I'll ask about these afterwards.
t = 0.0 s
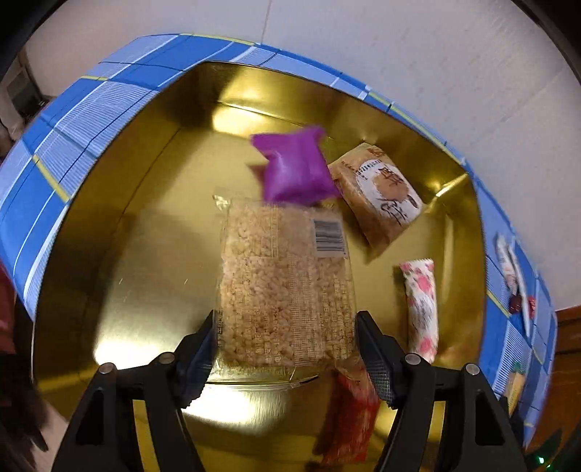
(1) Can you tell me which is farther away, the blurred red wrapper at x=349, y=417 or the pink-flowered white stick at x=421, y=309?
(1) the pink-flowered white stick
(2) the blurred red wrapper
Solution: (1)
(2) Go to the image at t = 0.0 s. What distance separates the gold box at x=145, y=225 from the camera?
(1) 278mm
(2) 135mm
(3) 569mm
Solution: (2)
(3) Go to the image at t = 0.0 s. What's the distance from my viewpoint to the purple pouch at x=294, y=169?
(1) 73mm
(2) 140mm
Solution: (2)
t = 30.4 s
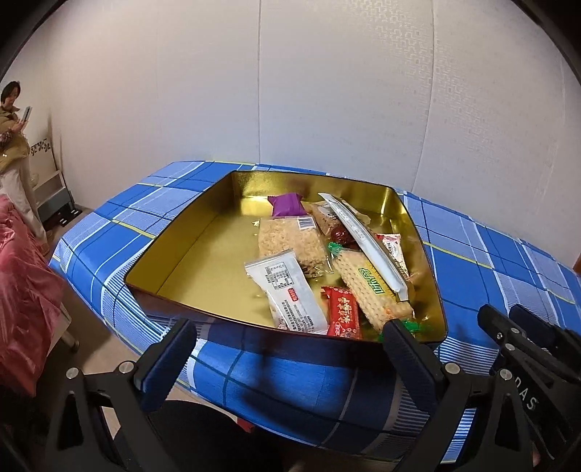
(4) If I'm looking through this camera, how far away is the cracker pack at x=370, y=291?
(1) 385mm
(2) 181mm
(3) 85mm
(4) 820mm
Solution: (2)
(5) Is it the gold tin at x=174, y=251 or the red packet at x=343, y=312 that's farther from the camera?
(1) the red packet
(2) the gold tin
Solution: (2)
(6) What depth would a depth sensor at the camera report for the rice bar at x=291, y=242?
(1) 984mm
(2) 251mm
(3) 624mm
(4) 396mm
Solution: (2)
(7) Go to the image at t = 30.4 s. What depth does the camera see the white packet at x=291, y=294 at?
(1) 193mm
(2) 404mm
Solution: (1)
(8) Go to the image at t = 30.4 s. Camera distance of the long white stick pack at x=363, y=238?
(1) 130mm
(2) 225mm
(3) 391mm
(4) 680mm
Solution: (2)
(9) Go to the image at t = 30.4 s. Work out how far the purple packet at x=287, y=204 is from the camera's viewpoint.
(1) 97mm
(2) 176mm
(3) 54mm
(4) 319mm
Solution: (4)
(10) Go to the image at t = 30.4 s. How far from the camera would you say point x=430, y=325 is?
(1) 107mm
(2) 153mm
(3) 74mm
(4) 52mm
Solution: (2)
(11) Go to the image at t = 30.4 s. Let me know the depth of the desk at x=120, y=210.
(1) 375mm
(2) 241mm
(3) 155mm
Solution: (1)
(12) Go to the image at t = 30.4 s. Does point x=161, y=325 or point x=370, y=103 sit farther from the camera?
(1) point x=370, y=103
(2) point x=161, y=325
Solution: (1)
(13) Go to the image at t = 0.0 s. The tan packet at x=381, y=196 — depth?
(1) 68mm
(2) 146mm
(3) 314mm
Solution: (2)
